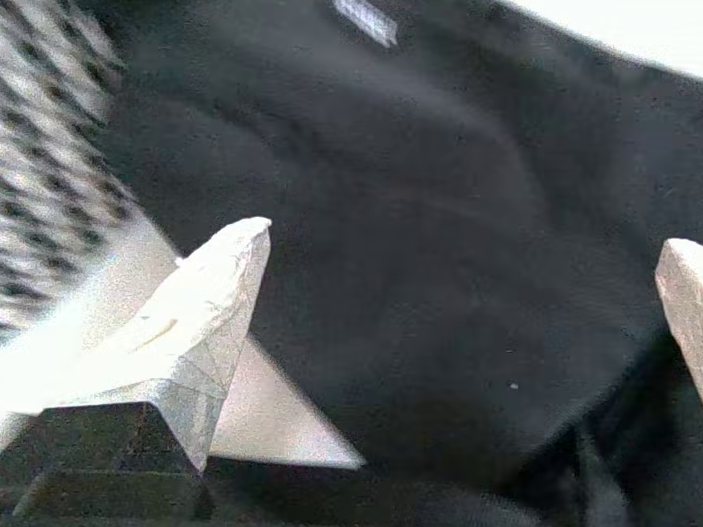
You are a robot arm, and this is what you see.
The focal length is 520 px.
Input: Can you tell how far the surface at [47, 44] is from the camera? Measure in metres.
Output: 0.245 metres
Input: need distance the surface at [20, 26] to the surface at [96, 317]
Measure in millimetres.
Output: 149 millimetres
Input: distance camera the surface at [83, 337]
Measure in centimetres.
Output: 30.4 centimetres
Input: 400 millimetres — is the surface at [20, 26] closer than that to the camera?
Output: yep
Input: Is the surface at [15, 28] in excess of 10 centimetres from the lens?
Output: yep
